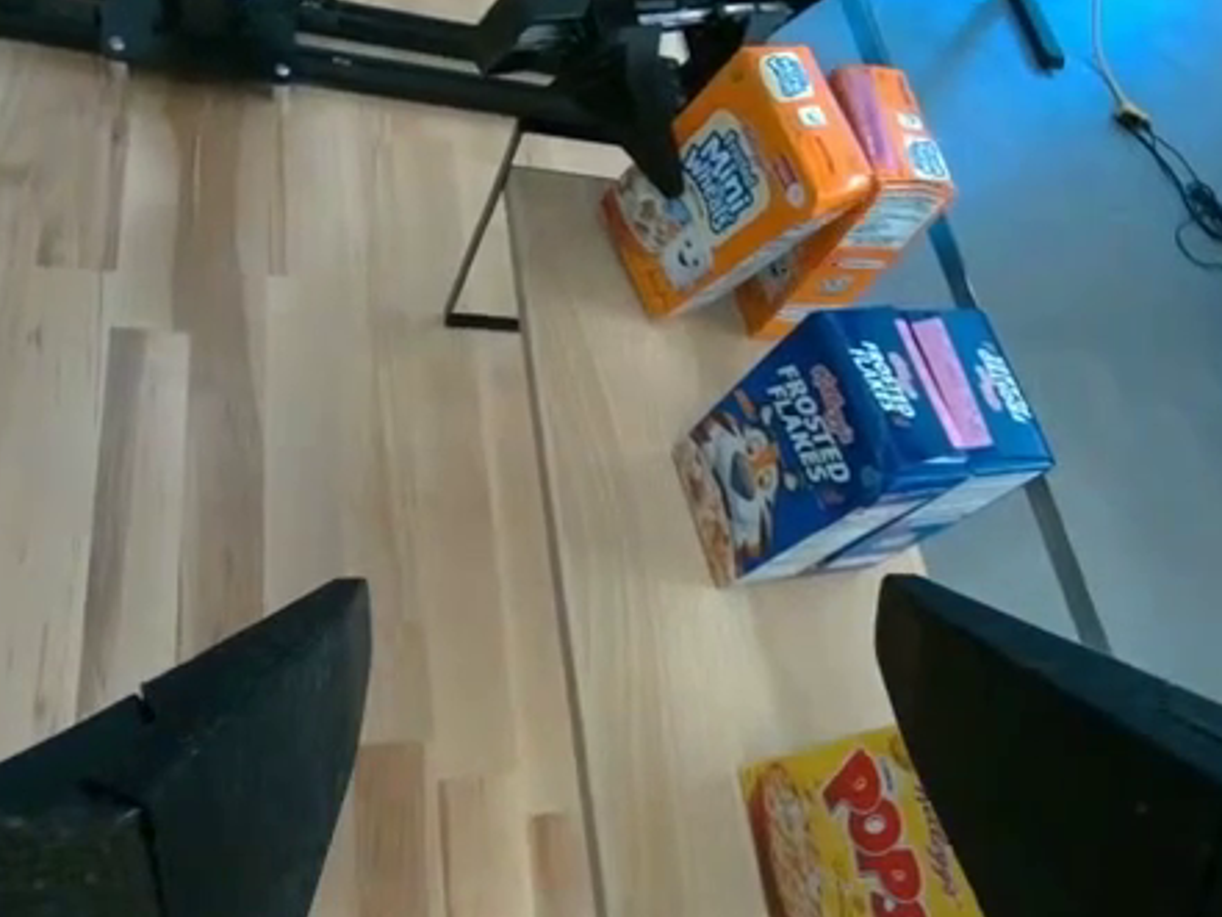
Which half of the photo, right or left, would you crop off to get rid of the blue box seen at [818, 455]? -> right
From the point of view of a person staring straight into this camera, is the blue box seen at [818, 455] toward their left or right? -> left
